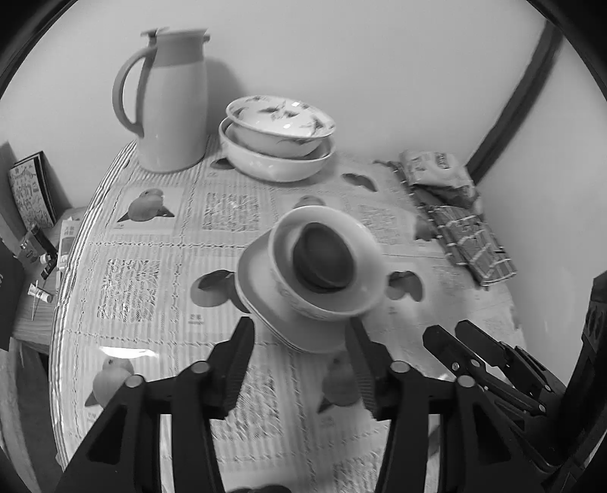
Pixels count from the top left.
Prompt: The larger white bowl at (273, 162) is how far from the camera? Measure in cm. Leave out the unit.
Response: 29.9

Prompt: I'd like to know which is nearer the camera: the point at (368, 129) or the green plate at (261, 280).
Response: green plate at (261, 280)

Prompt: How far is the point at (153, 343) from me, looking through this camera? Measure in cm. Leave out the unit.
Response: 19.4

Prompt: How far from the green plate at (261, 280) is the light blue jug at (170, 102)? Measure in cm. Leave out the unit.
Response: 27.9

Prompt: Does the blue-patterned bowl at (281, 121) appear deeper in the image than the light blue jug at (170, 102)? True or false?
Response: True.

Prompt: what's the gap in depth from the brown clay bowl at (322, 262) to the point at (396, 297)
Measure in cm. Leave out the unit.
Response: 7.6

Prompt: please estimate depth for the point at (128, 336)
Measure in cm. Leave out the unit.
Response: 18.6

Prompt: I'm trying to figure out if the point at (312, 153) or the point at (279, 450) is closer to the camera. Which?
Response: point at (279, 450)

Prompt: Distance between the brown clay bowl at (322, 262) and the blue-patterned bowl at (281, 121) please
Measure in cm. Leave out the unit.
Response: 32.3

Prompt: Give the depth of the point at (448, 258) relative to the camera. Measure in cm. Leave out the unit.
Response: 40.0

